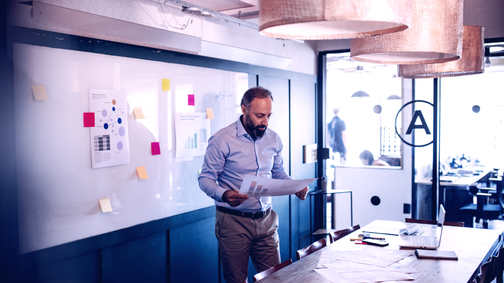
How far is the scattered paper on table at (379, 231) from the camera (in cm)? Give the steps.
Opposite edges: (363, 229), (399, 233)
Physical size ≈ 30.8 cm
Size in pixels = √((399 - 363)² + (233 - 229)²) = 36 px
Focal length ≈ 400 px
Depth = focal length × physical size / size in pixels = 400 × 30.8 / 36 = 342.2 cm
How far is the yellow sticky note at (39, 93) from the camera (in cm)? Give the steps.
Opposite edges: (31, 85), (47, 99)
Physical size ≈ 12.6 cm
Size in pixels = √((47 - 31)² + (99 - 85)²) = 21 px
Depth = focal length × physical size / size in pixels = 400 × 12.6 / 21 = 240.0 cm
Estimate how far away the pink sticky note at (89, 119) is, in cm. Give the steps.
Opposite edges: (89, 112), (89, 127)
Physical size ≈ 9.7 cm
Size in pixels = 127 - 112 = 15 px
Depth = focal length × physical size / size in pixels = 400 × 9.7 / 15 = 258.7 cm
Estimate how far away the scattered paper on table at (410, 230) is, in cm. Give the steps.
Opposite edges: (398, 235), (419, 226)
Physical size ≈ 18.7 cm
Size in pixels = √((419 - 398)² + (235 - 226)²) = 23 px
Depth = focal length × physical size / size in pixels = 400 × 18.7 / 23 = 325.2 cm
